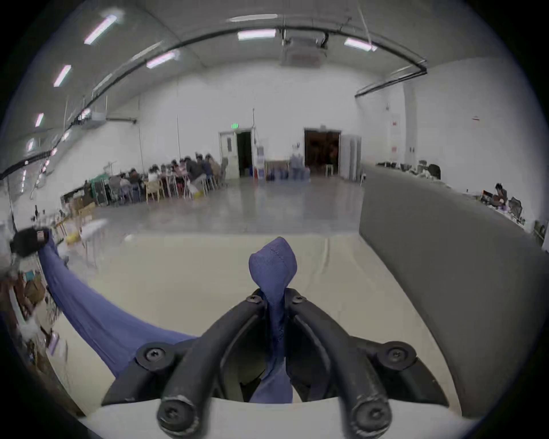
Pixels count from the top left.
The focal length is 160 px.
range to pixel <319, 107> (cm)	546
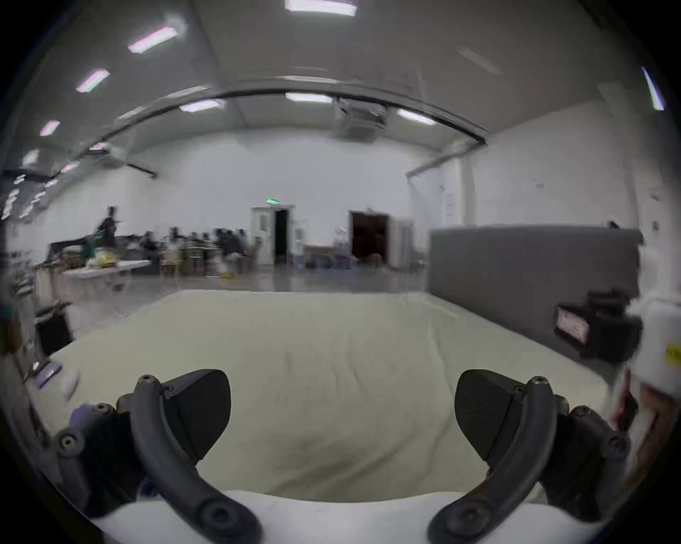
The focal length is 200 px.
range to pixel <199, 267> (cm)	467
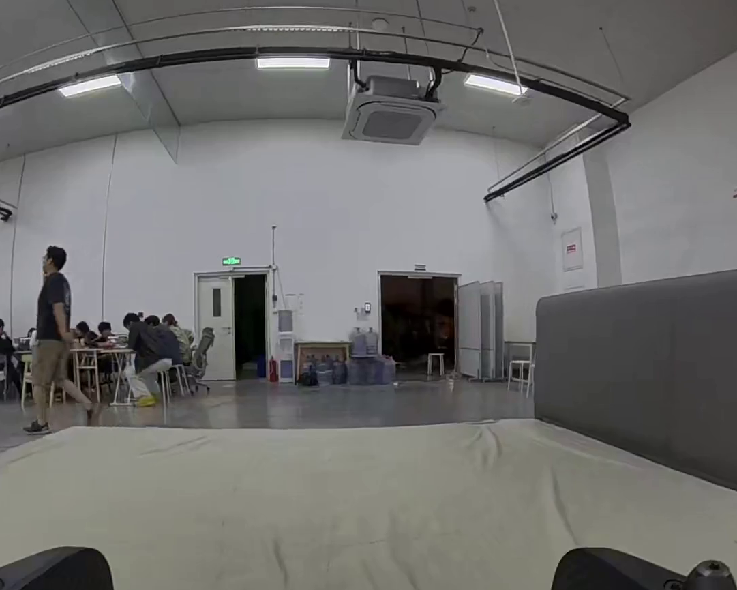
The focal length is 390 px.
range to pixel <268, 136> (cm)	734
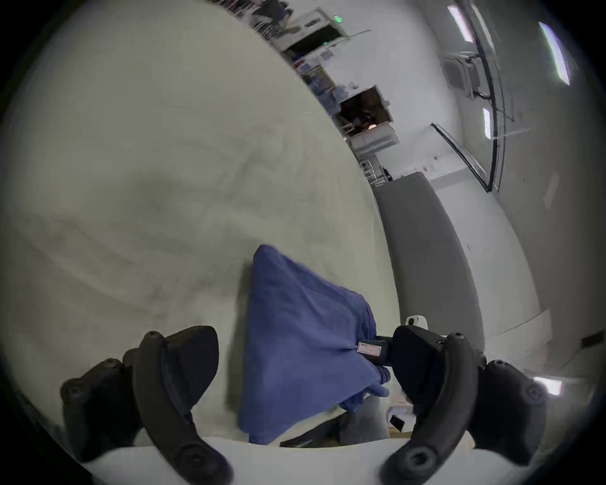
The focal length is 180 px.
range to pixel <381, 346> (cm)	25
